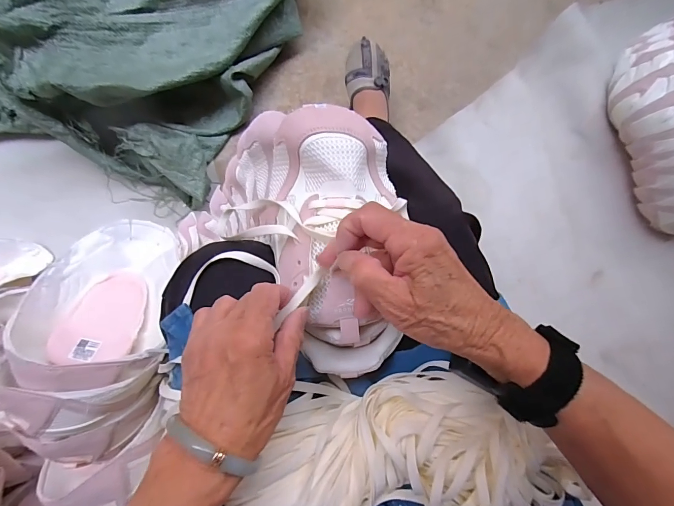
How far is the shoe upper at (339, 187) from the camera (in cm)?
32.3
